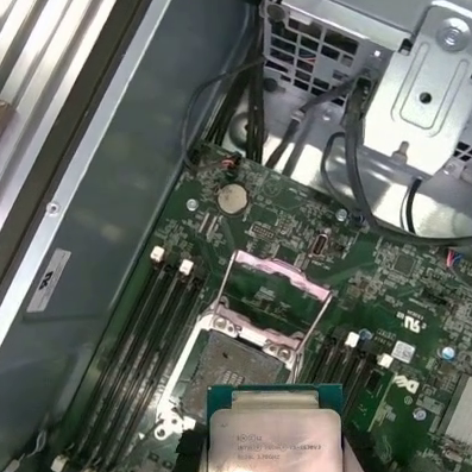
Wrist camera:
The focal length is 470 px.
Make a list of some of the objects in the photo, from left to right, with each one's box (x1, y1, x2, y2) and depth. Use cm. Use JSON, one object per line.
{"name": "black memory slot", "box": [73, 266, 161, 454], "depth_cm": 31.2}
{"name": "black memory slot", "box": [78, 266, 176, 459], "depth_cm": 31.5}
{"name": "black memory slot", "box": [89, 275, 187, 467], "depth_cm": 31.4}
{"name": "black cable", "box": [181, 58, 264, 170], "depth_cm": 28.8}
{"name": "black cable", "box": [265, 78, 357, 169], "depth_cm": 30.0}
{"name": "black cable", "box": [404, 178, 423, 234], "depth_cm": 32.0}

